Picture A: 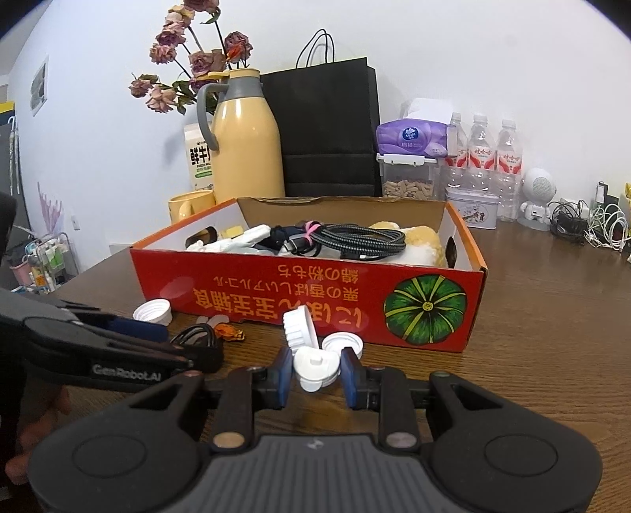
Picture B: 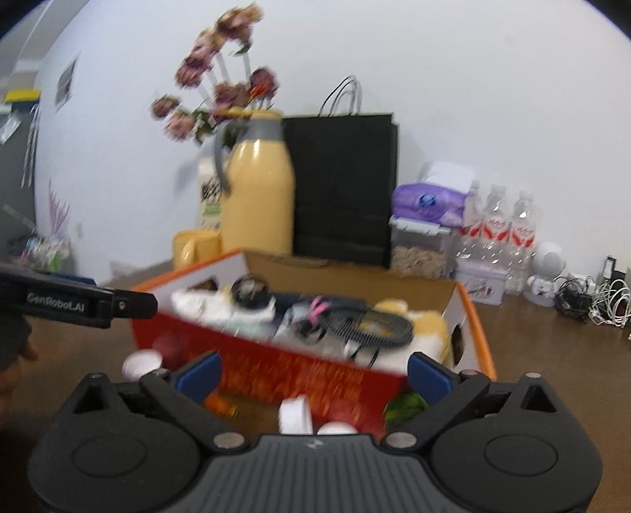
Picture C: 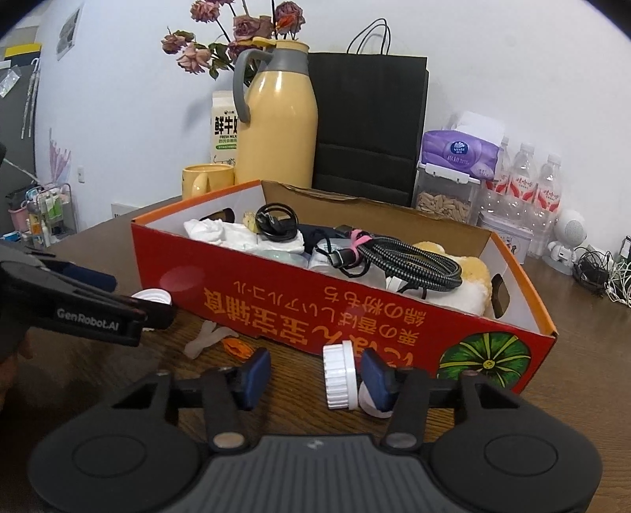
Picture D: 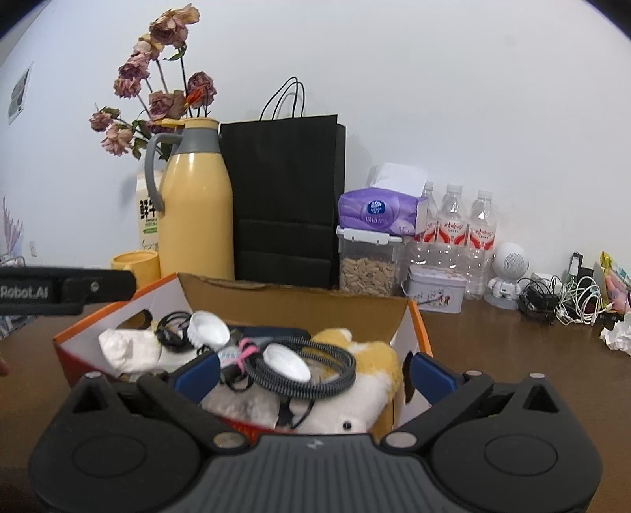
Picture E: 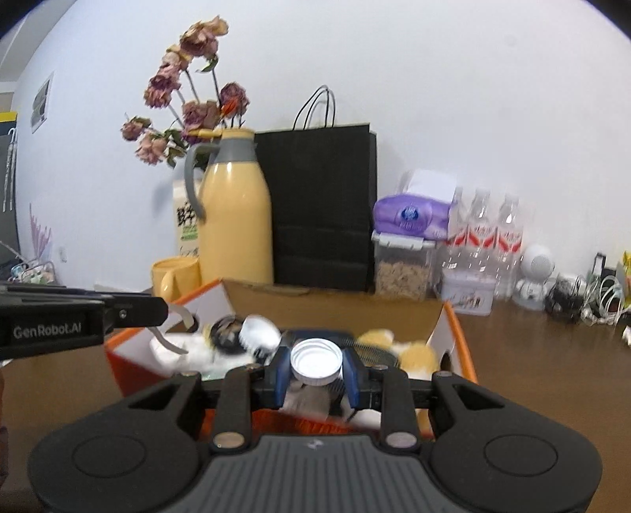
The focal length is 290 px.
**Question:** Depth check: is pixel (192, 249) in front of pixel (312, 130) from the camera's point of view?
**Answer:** No.

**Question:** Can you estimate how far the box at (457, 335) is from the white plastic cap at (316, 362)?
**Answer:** 192 mm.

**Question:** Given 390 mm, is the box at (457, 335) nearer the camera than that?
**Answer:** Yes.

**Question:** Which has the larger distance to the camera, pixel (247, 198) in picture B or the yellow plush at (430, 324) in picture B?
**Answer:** Pixel (247, 198) in picture B.

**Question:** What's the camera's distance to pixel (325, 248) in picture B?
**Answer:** 601 mm.

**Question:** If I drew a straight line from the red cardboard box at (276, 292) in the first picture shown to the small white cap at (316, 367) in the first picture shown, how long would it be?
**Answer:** 102 mm.

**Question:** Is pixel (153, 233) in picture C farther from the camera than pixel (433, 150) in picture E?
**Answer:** No.

